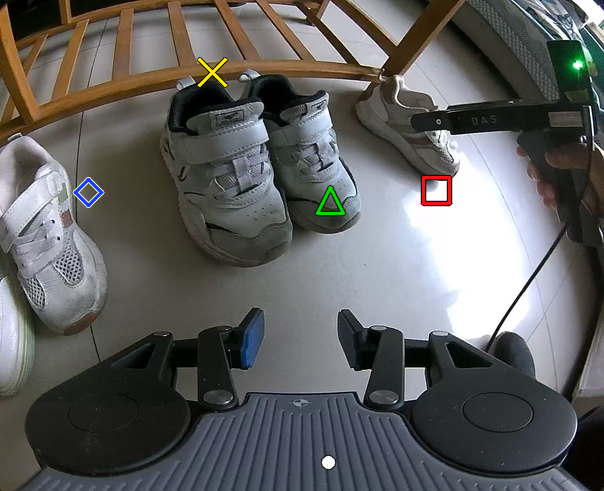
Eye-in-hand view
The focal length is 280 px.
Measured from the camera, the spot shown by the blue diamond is 0.194 m away.
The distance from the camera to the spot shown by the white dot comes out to 0.043 m.
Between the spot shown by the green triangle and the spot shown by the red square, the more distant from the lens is the spot shown by the red square.
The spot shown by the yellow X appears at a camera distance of 0.216 m.
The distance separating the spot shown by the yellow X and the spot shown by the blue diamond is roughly 0.153 m.
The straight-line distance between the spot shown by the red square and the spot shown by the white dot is 0.348 m.
